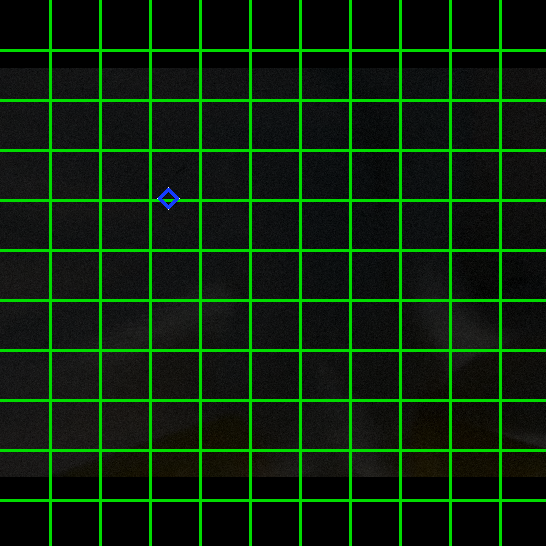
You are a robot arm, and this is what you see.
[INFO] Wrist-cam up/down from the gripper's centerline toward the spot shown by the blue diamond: Up.
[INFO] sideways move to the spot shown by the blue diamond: Left: 2.8 cm.
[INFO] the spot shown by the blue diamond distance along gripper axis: 1.3 cm.
